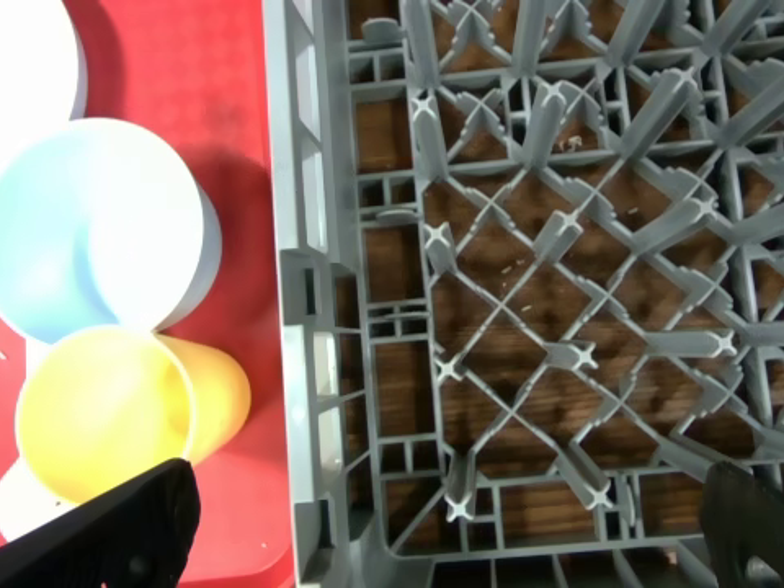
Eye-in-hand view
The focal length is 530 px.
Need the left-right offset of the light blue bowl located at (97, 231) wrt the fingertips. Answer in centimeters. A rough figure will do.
20 centimeters to the left
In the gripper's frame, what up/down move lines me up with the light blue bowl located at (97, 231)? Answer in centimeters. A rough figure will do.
2 centimeters down
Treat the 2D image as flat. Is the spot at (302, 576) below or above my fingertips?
below
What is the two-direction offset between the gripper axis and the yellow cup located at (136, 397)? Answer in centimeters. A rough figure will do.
17 centimeters to the left / 10 centimeters down
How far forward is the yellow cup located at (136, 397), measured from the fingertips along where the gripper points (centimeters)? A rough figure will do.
16 centimeters
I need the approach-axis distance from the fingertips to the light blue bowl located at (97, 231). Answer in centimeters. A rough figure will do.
22 centimeters
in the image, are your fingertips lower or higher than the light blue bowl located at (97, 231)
lower
